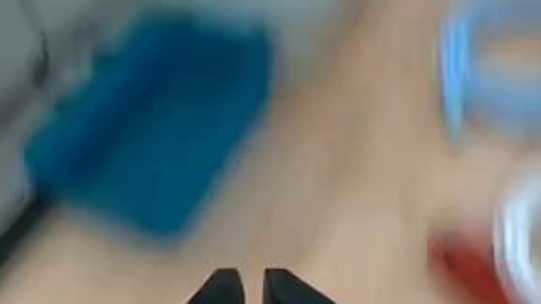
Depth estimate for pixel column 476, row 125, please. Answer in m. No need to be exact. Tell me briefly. Pixel column 476, row 125 is at a depth of 0.47 meters.
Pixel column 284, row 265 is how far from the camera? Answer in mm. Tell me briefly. The estimated depth of pixel column 284, row 265 from the camera is 416 millimeters.
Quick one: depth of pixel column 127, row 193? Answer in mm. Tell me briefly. The estimated depth of pixel column 127, row 193 from the camera is 470 millimeters.
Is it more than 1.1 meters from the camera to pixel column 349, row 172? no
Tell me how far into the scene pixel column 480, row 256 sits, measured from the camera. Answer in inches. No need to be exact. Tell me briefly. Relative to the camera, pixel column 480, row 256 sits at a depth of 15 inches.
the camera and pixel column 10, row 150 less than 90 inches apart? yes
